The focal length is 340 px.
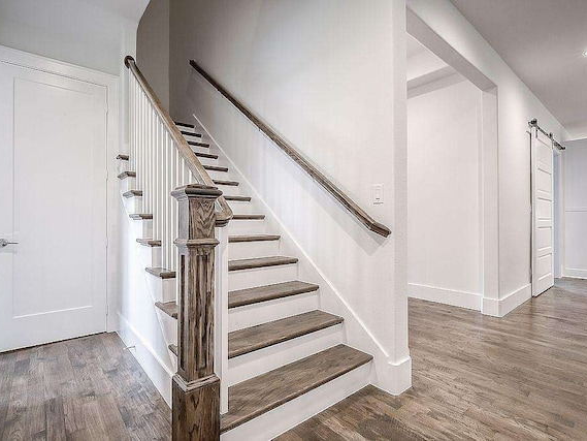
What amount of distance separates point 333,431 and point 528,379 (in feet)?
4.49

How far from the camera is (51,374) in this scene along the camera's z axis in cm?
225

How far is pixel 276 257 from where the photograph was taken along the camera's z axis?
2.72m

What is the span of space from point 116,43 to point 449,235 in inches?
157

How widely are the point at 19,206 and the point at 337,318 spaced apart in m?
2.60

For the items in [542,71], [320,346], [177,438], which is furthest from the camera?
[542,71]

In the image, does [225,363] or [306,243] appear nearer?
[225,363]

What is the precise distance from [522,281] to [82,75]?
510 centimetres

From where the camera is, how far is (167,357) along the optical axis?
1896 mm

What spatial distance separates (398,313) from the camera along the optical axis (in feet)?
6.54

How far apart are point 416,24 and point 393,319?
6.50ft

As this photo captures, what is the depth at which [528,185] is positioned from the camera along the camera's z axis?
415 cm

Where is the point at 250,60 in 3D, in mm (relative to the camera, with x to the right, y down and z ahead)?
(-428, -1590, 3388)

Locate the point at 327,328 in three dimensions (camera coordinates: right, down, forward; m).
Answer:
(0.22, 0.70, 2.19)

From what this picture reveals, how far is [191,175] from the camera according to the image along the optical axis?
5.89 feet

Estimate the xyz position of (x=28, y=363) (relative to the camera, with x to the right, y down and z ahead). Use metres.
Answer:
(-1.86, 1.00, 2.44)

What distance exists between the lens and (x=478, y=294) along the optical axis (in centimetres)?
366

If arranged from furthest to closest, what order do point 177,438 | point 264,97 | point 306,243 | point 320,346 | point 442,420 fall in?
point 264,97, point 306,243, point 320,346, point 442,420, point 177,438

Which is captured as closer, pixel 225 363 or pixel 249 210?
pixel 225 363

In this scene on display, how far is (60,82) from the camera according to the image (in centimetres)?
291

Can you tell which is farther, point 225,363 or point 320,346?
point 320,346

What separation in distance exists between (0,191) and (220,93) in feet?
7.29

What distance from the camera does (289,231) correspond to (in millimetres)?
2794
